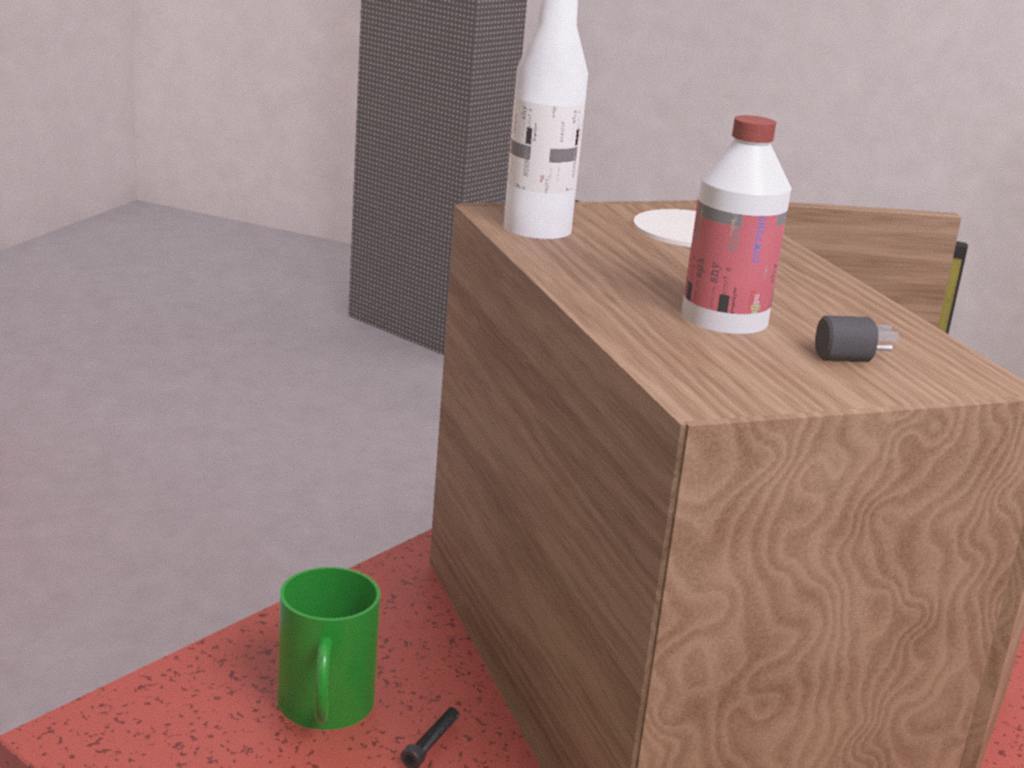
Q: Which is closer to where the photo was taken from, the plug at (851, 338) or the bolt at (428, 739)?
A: plug
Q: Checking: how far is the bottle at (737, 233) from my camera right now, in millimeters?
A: 975
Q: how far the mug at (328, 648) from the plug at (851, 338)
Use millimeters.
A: 473
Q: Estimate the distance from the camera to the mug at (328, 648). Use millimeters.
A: 1090
